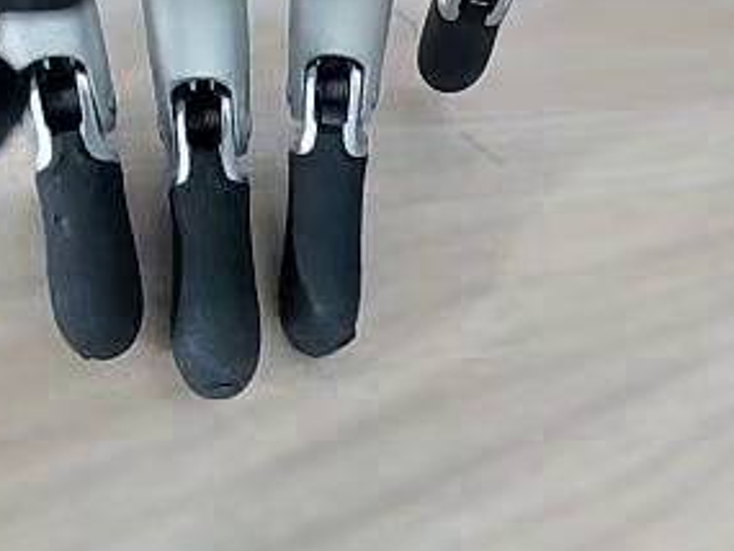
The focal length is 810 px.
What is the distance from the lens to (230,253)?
14.3cm

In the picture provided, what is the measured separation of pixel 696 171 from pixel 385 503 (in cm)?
13.6

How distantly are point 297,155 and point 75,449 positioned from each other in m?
0.07

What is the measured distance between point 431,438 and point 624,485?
0.05m

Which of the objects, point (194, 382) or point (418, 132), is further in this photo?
point (418, 132)

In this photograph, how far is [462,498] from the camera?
6.57 inches

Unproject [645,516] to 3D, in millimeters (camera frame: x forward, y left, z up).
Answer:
(189, -56, -50)

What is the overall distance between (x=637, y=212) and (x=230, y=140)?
0.391ft

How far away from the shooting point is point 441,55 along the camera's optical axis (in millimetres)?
164

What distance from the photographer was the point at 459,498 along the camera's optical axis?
167 millimetres

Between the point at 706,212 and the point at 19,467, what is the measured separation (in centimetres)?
18.7

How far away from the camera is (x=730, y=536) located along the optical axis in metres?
0.20

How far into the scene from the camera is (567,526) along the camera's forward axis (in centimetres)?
17.8

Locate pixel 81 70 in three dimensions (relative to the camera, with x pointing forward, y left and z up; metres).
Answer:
(0.131, 0.048, 0.035)

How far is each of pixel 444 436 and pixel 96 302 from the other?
0.08 meters

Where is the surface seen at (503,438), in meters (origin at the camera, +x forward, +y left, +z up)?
(0.177, -0.027, -0.033)

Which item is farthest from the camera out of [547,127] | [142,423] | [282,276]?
[547,127]

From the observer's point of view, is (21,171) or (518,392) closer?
(21,171)

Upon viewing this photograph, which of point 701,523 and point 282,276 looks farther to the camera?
point 701,523

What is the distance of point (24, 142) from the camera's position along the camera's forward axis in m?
0.14

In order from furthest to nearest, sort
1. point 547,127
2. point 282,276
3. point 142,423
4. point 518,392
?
point 547,127 > point 518,392 > point 282,276 > point 142,423

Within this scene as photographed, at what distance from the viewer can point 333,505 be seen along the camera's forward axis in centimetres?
15.1

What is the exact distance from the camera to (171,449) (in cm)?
13.7
